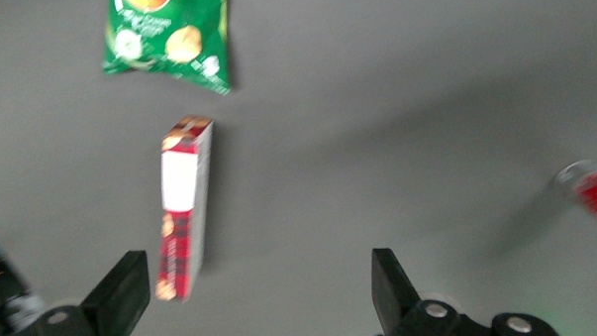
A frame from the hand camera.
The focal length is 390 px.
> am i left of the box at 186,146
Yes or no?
No.
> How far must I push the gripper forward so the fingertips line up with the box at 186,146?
29.0 cm.
